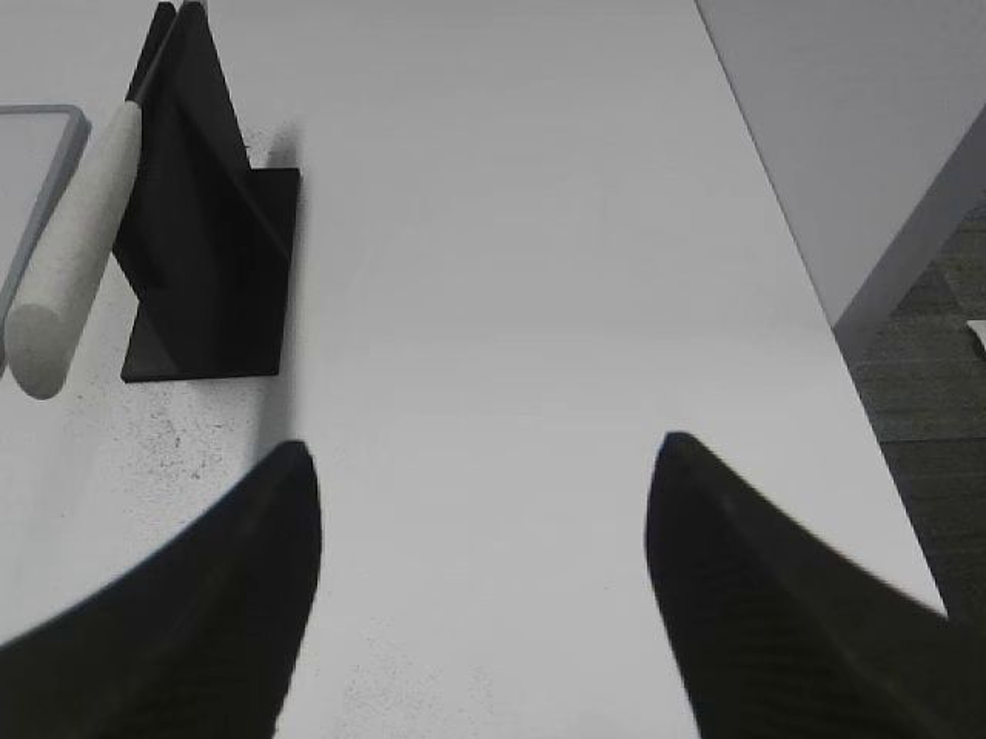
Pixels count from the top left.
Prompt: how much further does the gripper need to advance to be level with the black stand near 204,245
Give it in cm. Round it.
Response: 26

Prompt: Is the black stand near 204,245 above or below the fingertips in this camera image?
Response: above

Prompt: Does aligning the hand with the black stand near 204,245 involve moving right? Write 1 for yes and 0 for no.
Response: 0

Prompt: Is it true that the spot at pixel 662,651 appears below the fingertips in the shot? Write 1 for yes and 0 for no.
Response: 1

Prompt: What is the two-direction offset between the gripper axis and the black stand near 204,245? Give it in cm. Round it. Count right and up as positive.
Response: [-13, -4]

